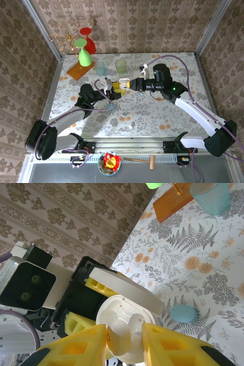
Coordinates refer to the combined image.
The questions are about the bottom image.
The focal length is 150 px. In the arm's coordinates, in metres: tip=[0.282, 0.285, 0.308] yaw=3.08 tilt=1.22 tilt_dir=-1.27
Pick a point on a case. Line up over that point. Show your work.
Case: at (127, 314)
Going straight down, the gripper lands at: (135, 333)
Gap right in the image ≈ -0.006 m
Gap up in the image ≈ 0.016 m
Image right, in the arm's axes = (cos(yaw), sin(yaw)) = (cos(3.08), sin(3.08)) = (-0.998, 0.062)
Image up, in the arm's axes = (-sin(yaw), cos(yaw)) = (-0.062, -0.998)
Move = gap right × image right + gap up × image up = -0.006 × (-0.998, 0.062) + 0.016 × (-0.062, -0.998) = (0.005, -0.016) m
Goal = tip + move = (0.282, 0.285) + (0.005, -0.016) = (0.287, 0.269) m
Length of the move = √(0.005² + (-0.016)²) = 0.017 m
Lined up before moving (within 0.02 m)? 0.017 < 0.02, so yes
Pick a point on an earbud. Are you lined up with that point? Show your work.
Earbud: at (122, 337)
Going straight down, the gripper lands at: (135, 333)
Gap right in the image ≈ -0.009 m
Gap up in the image ≈ -0.001 m
Image right, in the arm's axes = (cos(yaw), sin(yaw)) = (cos(3.08), sin(3.08)) = (-0.998, 0.062)
Image up, in the arm's axes = (-sin(yaw), cos(yaw)) = (-0.062, -0.998)
Move = gap right × image right + gap up × image up = -0.009 × (-0.998, 0.062) + (-0.001) × (-0.062, -0.998) = (0.009, 0.000) m
Goal = tip + move = (0.282, 0.285) + (0.009, 0.000) = (0.291, 0.285) m
Length of the move = √(0.009² + 0.000²) = 0.009 m
Lined up (within 0.02 m)? 0.009 < 0.02, so yes
